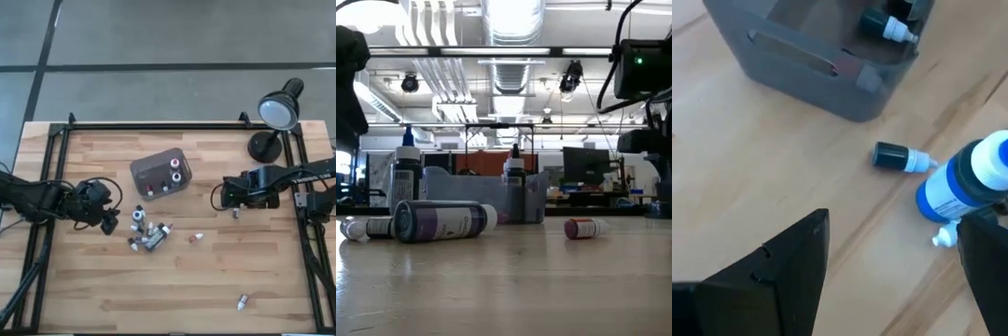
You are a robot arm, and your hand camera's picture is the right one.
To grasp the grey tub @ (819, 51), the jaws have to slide left.
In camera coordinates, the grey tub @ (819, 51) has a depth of 17.2 centimetres.
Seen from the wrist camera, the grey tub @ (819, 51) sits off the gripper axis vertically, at 6.1 centimetres up.
